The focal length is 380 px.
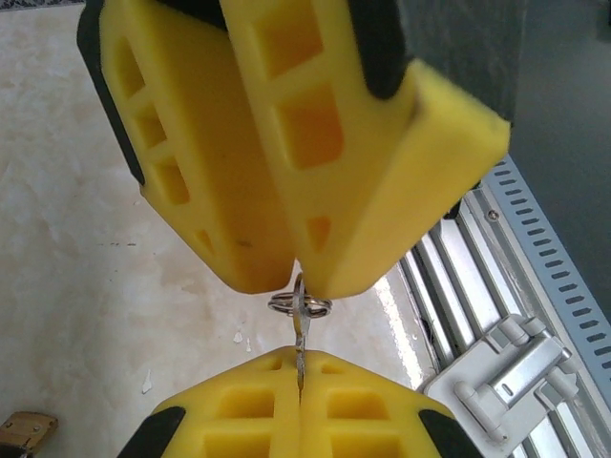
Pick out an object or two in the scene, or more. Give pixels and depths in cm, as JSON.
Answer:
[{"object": "key", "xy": [303, 329], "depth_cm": 8.4}]

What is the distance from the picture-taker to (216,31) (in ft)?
0.25

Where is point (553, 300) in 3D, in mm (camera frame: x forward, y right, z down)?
(317, 217, 58)

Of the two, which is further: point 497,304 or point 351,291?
point 497,304

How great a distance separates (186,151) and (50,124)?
0.38 m

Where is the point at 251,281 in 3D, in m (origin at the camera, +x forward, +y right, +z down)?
(0.078, -0.010, 0.010)

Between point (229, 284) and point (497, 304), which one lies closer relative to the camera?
point (229, 284)

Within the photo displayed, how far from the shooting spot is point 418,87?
39 mm

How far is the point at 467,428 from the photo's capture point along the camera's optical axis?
10.13 inches

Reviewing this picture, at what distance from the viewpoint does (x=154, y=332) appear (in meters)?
0.29

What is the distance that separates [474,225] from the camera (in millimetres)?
343

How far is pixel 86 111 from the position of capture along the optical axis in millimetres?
372

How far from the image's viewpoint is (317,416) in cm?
6.2

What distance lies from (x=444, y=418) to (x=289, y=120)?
0.05 meters

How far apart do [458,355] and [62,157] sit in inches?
15.26

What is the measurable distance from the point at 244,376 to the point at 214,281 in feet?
0.78

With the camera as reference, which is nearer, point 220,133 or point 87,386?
point 220,133

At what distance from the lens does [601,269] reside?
1.096 feet
